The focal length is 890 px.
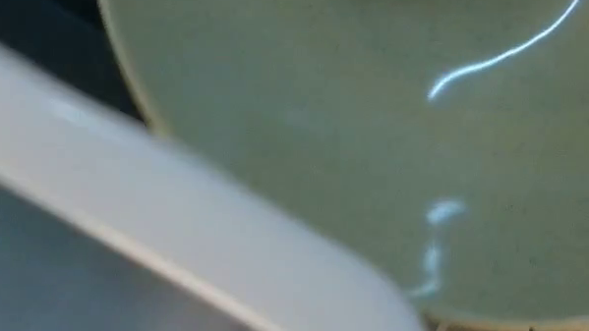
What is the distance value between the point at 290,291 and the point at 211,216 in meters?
0.019

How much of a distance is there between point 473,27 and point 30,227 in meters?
0.160

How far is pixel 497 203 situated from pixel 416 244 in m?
0.029

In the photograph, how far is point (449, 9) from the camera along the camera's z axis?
0.291 meters

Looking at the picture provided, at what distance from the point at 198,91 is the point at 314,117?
44mm

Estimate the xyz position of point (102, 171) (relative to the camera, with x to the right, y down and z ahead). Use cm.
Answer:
(-3.4, 0.1, 15.5)

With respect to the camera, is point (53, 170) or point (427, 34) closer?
point (53, 170)

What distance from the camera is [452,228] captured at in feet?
0.820

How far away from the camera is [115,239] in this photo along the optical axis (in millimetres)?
155

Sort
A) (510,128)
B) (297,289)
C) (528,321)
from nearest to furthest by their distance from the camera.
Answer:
(297,289) → (528,321) → (510,128)

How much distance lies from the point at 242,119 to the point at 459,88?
0.079 meters

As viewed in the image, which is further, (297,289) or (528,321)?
(528,321)

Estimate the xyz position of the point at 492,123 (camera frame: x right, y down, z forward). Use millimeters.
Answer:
(59, -13, 281)

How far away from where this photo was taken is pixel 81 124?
0.156m

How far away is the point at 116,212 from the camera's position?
0.154 meters

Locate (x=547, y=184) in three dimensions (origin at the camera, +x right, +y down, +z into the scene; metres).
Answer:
(0.069, 0.005, 0.260)

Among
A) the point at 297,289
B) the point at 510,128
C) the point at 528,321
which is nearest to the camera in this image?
the point at 297,289

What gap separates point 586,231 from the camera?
241mm

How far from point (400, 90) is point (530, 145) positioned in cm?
4.1

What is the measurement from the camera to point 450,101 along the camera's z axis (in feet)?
0.938

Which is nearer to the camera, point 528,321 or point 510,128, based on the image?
point 528,321

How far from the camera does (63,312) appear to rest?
0.296 metres

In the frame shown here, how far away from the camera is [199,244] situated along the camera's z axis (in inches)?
6.02
